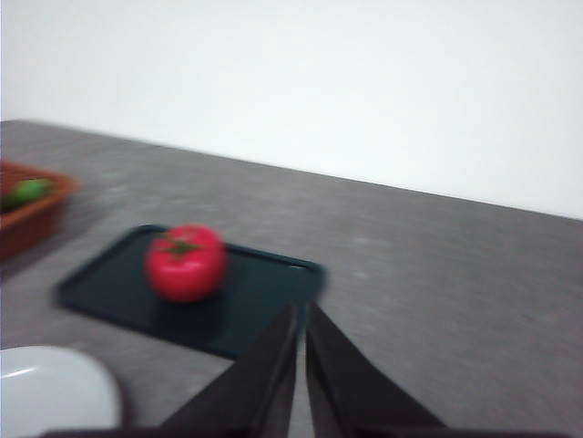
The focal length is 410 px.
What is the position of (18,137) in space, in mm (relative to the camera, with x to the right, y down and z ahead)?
(-561, -161, 825)

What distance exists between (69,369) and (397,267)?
369mm

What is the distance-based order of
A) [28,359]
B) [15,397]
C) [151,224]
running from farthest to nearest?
[151,224] > [28,359] > [15,397]

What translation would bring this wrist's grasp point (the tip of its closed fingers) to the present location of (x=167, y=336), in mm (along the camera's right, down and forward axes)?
(-126, 83, 269)

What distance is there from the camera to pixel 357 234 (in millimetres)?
586

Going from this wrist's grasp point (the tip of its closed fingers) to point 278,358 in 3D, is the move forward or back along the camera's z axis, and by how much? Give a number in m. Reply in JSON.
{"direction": "back", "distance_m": 0.034}

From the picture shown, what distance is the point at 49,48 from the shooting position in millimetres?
810

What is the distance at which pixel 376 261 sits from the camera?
20.94 inches

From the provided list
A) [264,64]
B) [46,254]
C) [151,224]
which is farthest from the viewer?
[264,64]

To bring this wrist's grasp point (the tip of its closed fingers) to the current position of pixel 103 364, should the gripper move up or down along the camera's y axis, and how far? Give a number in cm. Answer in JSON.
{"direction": "down", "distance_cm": 10.0}

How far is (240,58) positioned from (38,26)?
1.390 feet

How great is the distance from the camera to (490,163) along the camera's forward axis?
26.56 inches

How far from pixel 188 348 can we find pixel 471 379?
0.866 feet

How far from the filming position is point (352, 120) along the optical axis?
705mm

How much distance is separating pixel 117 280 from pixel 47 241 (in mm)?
135

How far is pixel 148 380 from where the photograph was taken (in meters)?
0.355

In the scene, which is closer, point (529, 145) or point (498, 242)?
point (498, 242)

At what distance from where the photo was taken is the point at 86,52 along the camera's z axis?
791 mm

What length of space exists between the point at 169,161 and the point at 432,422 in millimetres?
759

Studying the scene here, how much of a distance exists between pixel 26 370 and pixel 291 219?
1.202 ft

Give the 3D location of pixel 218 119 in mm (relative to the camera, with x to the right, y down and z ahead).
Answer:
(-152, -186, 775)

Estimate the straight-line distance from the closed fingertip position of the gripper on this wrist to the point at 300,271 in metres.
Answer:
0.376

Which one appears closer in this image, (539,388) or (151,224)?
(539,388)

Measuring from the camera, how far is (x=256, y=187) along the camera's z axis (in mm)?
698

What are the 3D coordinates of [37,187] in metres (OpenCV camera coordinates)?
(-0.309, -0.036, 0.488)

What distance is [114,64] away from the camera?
30.91 inches

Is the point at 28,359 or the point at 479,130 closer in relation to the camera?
the point at 28,359
